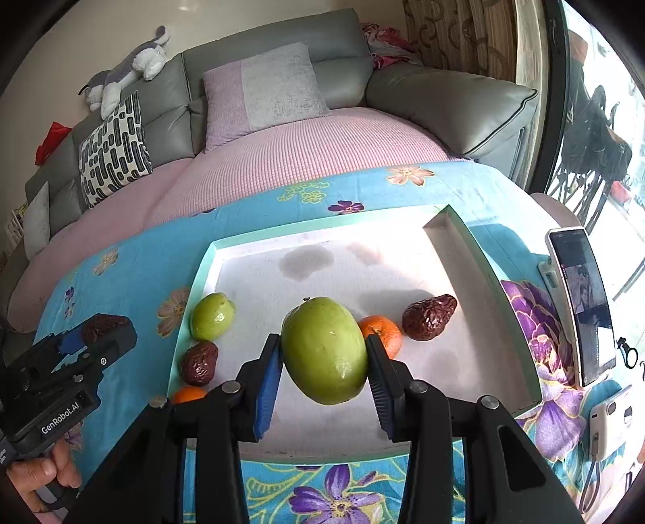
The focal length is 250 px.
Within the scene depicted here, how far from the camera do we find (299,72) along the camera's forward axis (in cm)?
59.3

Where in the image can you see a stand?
(558,294)

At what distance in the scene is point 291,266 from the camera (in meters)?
0.272

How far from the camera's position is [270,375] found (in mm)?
89

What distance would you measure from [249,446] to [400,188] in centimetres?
36.7

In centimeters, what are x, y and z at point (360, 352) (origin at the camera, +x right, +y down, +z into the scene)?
(1.6, 3.2, 9.9)

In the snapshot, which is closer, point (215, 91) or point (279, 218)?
point (279, 218)

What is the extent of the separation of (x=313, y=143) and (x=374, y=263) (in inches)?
14.55

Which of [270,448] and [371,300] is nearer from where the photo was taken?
[270,448]

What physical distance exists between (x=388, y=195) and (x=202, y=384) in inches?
12.78

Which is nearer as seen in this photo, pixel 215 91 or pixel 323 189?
pixel 323 189

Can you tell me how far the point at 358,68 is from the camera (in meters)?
0.704

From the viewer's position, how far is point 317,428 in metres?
0.163

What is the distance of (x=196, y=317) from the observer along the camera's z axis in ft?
0.684

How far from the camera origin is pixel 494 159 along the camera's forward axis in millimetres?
424

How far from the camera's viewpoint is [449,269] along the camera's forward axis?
9.12 inches

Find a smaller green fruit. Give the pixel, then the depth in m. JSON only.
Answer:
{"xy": [211, 316], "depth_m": 0.208}

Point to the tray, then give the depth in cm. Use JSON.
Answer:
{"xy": [330, 238], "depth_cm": 28.5}

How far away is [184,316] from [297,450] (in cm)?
16.3

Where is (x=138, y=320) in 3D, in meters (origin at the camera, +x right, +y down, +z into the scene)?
(-0.250, 0.059, 0.265)

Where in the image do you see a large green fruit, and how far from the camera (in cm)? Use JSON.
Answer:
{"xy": [324, 349], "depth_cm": 9.5}
